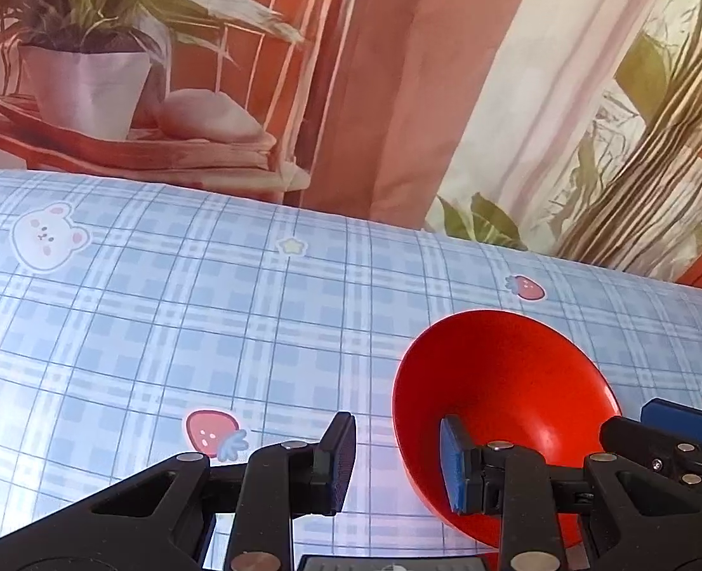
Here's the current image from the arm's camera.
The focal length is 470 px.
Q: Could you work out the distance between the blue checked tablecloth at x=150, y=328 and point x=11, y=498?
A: 124 mm
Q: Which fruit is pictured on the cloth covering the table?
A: The cloth has pictures of strawberries on it.
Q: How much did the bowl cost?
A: I can't tell what the bowl cost, because the photo doesn't show its price.
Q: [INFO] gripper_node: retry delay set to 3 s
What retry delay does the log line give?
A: The log line gives a retry delay of 3 s.
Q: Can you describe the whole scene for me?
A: A shiny red bowl sits on a light blue checked cloth, with black gripper parts reaching in from the bottom of the view. Behind the table is a backdrop with a potted plant, reddish-brown areas and pale curtain-like shapes.
